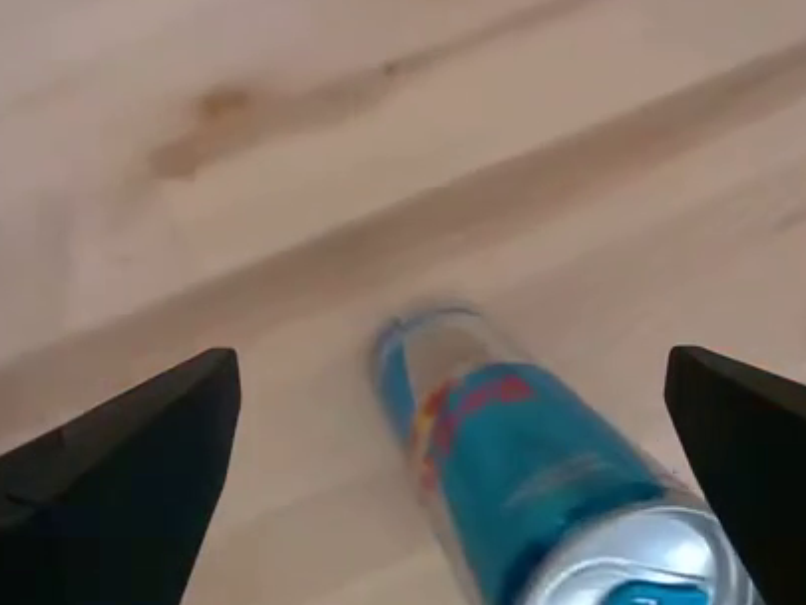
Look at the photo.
Measured against the claw, the blue-marked can at (578, 536) lies right.
To face the blue-marked can at (578, 536) head-on, the arm should shift in its camera frame down.
